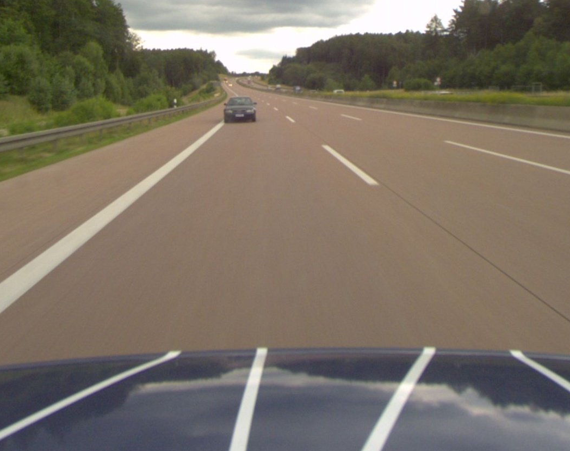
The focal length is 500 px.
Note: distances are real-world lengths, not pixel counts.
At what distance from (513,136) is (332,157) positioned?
7.32 m

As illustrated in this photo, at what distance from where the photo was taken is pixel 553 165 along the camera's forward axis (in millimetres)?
10309

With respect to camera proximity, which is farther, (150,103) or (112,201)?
(150,103)

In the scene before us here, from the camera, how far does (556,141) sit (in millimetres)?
14496

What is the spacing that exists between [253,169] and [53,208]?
14.5 ft

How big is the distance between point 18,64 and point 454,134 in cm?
6814

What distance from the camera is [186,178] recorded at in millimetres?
9932

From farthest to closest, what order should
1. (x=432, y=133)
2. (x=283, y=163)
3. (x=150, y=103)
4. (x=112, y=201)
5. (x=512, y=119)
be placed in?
(x=150, y=103), (x=512, y=119), (x=432, y=133), (x=283, y=163), (x=112, y=201)

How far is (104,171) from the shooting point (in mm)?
11049

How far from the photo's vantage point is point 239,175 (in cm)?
1009

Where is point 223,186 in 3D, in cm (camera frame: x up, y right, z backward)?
(73, -114, -905)

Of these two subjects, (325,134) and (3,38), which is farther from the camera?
(3,38)

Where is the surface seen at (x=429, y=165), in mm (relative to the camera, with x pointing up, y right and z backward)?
(1285, 3045, -10671)

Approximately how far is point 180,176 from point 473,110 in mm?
17775

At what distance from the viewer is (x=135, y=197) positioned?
820cm

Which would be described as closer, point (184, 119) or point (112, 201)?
point (112, 201)

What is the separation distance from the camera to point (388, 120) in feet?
82.2

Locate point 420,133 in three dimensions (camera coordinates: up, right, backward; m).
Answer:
(3.28, 4.82, -17.72)

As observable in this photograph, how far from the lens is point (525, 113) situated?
1886 centimetres

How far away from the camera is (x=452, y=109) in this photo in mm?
25652

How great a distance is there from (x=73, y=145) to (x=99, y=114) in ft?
31.9

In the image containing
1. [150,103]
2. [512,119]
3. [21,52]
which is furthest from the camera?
[21,52]

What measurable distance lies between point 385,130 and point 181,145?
8.23 metres
